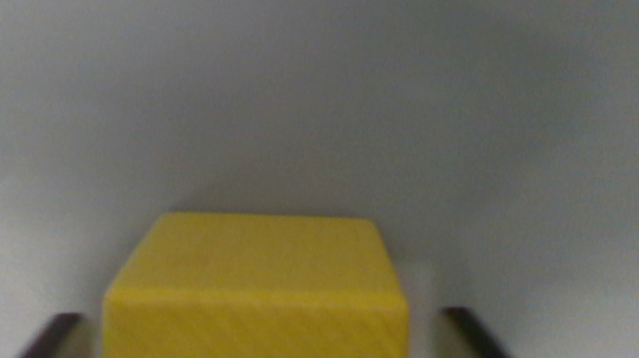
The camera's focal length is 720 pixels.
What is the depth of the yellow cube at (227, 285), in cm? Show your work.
Physical span ≈ 4.2 cm
Opposite edges: (111, 285), (398, 285)
Span in the image = 398 - 111 = 287 px
Depth = focal length * physical span / span in the image = 720 * 4.2 / 287 = 10.5 cm
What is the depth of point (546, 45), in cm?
13.8
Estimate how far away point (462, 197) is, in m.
0.142
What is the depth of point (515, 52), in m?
0.139
